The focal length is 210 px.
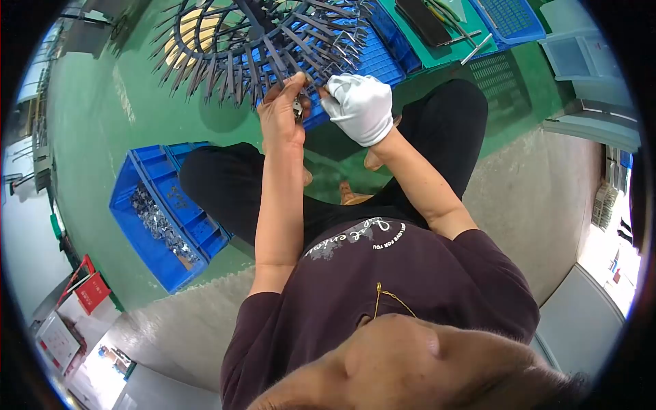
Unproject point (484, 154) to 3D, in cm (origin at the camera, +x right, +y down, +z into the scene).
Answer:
(74.4, -22.0, 75.8)

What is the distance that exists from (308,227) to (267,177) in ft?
0.550

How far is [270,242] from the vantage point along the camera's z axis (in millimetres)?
330

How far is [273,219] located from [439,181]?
0.938ft

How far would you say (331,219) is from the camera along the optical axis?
1.444ft

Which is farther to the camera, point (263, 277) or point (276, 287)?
point (263, 277)

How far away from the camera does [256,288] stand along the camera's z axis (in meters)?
0.284

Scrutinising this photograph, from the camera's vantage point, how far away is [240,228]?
23.16 inches

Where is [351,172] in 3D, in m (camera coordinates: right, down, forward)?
(0.103, -0.113, 0.805)

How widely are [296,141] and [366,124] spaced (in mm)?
100

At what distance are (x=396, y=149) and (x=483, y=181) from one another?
2.614 ft

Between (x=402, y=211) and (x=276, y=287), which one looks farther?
(x=402, y=211)

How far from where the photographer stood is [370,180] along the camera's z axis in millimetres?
812

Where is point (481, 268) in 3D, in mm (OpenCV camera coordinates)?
(177, 76, 179)

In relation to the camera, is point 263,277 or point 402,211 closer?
point 263,277

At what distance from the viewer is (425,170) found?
32.2cm

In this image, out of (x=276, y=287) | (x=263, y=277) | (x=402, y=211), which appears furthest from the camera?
(x=402, y=211)

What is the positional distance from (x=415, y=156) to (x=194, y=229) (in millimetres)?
575

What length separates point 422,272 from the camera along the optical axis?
8.15 inches

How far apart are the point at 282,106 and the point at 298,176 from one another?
0.342 ft

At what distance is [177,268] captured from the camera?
618mm

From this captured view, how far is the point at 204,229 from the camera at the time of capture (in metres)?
0.538

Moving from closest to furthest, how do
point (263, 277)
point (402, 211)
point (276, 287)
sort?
point (276, 287) → point (263, 277) → point (402, 211)
